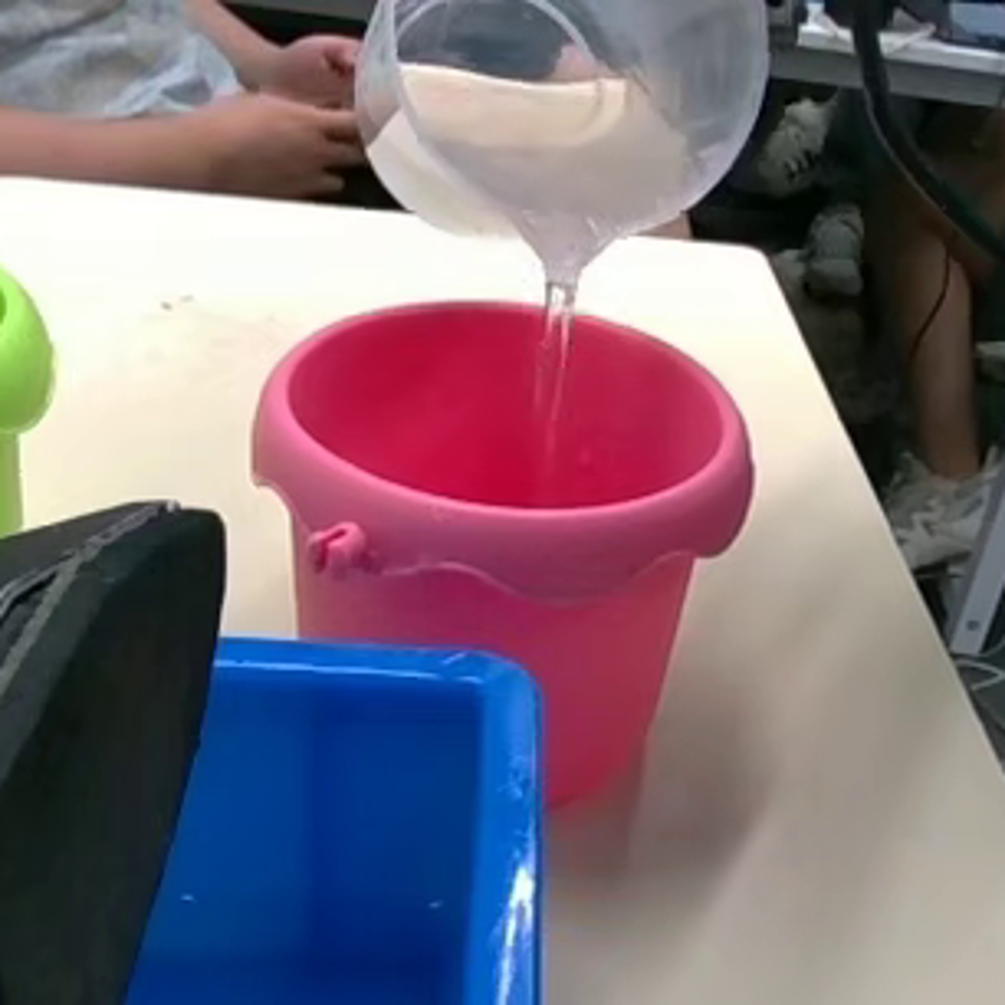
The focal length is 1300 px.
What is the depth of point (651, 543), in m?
0.275
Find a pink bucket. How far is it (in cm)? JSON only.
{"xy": [399, 425], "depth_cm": 35.1}
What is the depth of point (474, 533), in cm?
26.6
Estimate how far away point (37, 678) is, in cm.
6.7
